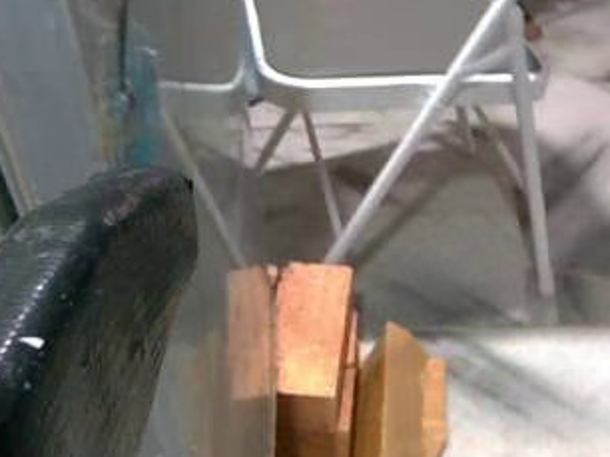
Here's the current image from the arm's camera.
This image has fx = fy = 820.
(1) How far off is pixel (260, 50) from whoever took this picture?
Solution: 101.2 cm
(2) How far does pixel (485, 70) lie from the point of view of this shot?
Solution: 99.0 cm
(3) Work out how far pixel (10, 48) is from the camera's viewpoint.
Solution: 27.9 cm
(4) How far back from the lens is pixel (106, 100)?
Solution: 32.0 cm
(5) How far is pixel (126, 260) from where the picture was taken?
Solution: 8.2 cm
